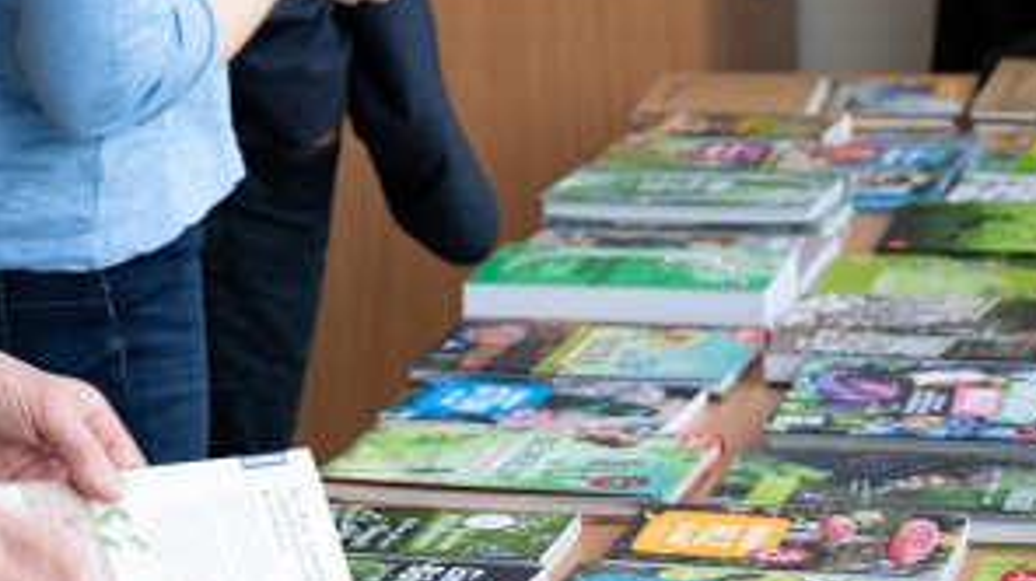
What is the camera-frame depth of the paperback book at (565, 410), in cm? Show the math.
Edges: (398, 400), (701, 412)
Real size across the view ≈ 21.9 cm
Apparent size = sqrt((701 - 398)^2 + (412 - 400)^2) = 303 px
Focal length ≈ 3070 px
Depth = focal length * real size / apparent size = 3070 * 21.9 / 303 = 221.9 cm
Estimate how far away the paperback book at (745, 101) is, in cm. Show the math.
Edges: (630, 115), (836, 115)
Real size across the view ≈ 22.6 cm
Apparent size = 836 - 630 = 206 px
Depth = focal length * real size / apparent size = 3070 * 22.6 / 206 = 336.8 cm
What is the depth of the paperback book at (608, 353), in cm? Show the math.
Edges: (429, 351), (757, 360)
Real size across the view ≈ 25.1 cm
Apparent size = sqrt((757 - 429)^2 + (360 - 351)^2) = 328 px
Depth = focal length * real size / apparent size = 3070 * 25.1 / 328 = 234.9 cm
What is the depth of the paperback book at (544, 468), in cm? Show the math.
Edges: (336, 453), (710, 471)
Real size across the view ≈ 25.2 cm
Apparent size = sqrt((710 - 336)^2 + (471 - 453)^2) = 374 px
Depth = focal length * real size / apparent size = 3070 * 25.2 / 374 = 206.9 cm
